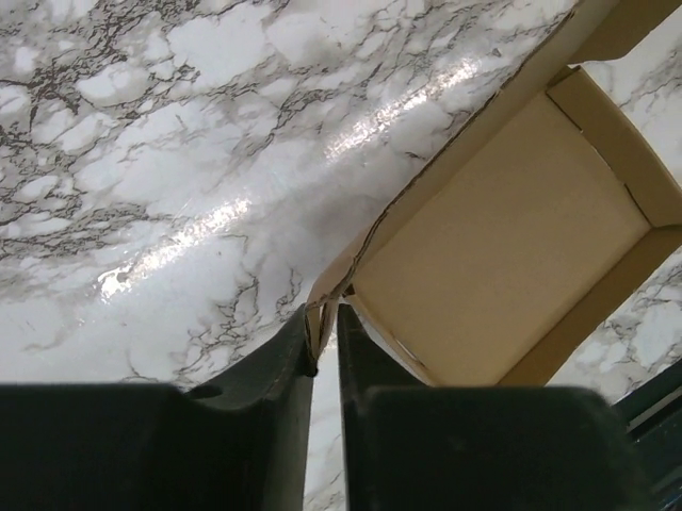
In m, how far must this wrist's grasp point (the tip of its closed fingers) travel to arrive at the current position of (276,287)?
0.127

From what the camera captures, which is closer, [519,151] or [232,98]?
[232,98]

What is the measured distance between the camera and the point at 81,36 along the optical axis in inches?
9.44

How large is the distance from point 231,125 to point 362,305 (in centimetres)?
13.8

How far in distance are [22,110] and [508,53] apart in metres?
0.306

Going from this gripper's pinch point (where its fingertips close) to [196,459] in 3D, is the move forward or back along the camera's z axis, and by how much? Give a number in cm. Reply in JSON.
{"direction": "back", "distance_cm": 11.0}

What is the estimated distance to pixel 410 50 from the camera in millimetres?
271

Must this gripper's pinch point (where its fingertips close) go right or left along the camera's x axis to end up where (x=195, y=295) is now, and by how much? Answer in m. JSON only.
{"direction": "left", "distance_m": 0.087}

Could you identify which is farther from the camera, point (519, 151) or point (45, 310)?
point (519, 151)

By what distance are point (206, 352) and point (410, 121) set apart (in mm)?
201

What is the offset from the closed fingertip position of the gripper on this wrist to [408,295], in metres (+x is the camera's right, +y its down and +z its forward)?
(0.050, 0.005, 0.131)

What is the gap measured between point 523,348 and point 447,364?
57 mm

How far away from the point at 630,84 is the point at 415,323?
0.233 meters

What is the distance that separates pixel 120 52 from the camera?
24.4 centimetres

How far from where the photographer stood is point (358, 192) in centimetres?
27.3

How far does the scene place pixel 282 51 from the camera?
25.8cm

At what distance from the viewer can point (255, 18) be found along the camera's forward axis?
0.254 m

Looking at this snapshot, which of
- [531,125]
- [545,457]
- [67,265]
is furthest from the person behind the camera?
[531,125]

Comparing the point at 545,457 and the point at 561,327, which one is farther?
the point at 561,327

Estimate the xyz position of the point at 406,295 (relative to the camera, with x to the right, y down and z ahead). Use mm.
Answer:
(42, 23, 280)

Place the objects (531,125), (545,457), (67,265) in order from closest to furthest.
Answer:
(545,457) < (67,265) < (531,125)

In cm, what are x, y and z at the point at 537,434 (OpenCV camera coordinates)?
(1.5, 1.3, 3.1)

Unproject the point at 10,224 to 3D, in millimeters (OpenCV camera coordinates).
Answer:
(-196, -21, 242)

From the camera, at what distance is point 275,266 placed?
0.269 meters

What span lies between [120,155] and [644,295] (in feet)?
1.247

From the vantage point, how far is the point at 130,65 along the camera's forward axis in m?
0.245

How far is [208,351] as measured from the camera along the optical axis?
26.7 centimetres
